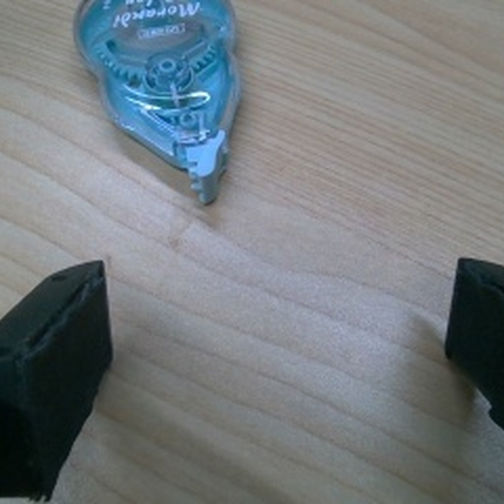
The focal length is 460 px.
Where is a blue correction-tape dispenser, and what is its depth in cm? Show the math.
Position in the image: (154, 45)
Edge pixels: (103, 101), (238, 101)
Apparent size = 238 - 103 = 135 px
Physical size ≈ 3.9 cm
Depth = focal length * physical size / apparent size = 460 * 3.9 / 135 = 13.3 cm
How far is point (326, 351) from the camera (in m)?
0.104
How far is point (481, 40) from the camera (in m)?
0.158
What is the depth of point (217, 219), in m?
0.121
